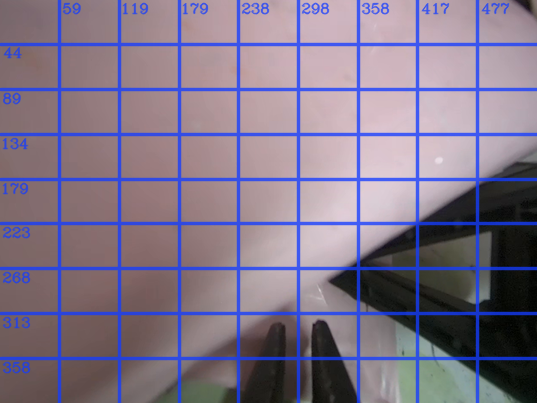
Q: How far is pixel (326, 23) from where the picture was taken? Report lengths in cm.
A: 5.0
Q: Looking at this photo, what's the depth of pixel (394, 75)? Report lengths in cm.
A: 4.8
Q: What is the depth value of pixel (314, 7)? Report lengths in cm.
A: 5.0
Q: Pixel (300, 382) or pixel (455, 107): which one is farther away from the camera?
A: pixel (300, 382)
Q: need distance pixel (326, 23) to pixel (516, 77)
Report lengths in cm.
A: 4.4
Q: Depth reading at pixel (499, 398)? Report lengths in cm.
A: 12.3
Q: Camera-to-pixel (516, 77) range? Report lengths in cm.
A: 5.5
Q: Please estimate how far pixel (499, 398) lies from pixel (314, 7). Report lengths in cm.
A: 16.5
